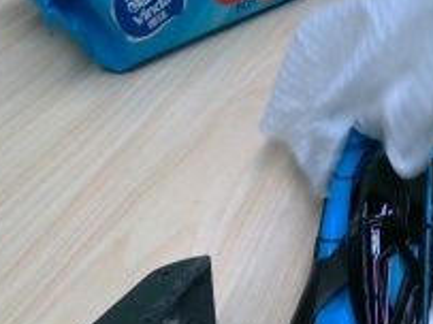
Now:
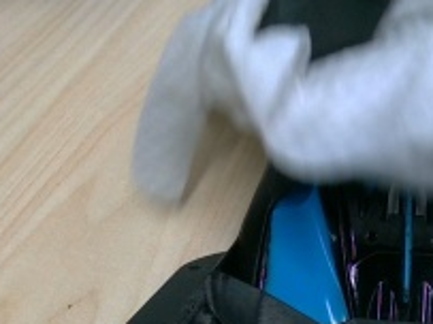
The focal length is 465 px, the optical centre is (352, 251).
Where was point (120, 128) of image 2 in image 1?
[150, 195]
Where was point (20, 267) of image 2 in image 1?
[69, 302]
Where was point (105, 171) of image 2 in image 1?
[138, 228]
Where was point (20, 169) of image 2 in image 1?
[69, 226]
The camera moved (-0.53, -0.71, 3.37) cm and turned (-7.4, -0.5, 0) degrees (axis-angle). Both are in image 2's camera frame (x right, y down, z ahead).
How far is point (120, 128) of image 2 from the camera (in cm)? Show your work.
In image 1: (150, 195)
Lens distortion: small
Corrected for the turn = (150, 195) rotated by (7.4, 0.5, 0) degrees = (150, 133)
Parallax in x = 150 - 120 = 30 px
Pixels from centre = 150 - 352 = -202 px
Depth = (focal length * move right - pixels from centre * move ahead) / parallax = (465 * (-0.53) - (-202) * 3.37) / 30 = (-246.45 - (-680.74)) / 30 = 434.29 / 30 = 14.5 cm
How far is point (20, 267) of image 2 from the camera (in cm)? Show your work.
In image 1: (69, 302)
Lens distortion: small
Corrected for the turn = (69, 302) rotated by (7.4, 0.5, 0) degrees = (76, 242)
Parallax in x = 76 - 20 = 56 px
Pixels from centre = 76 - 352 = -276 px
Depth = (focal length * move right - pixels from centre * move ahead) / parallax = (465 * (-0.53) - (-276) * 3.37) / 56 = (-246.45 - (-930.12)) / 56 = 683.67 / 56 = 12.2 cm
